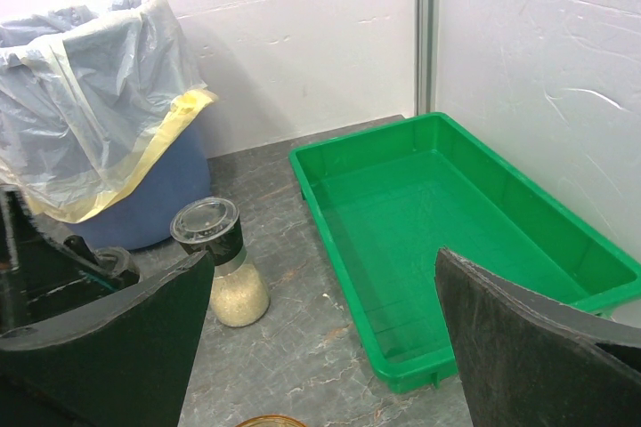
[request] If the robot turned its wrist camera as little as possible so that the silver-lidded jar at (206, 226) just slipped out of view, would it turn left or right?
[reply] right
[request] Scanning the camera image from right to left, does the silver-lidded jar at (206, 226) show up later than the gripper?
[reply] yes
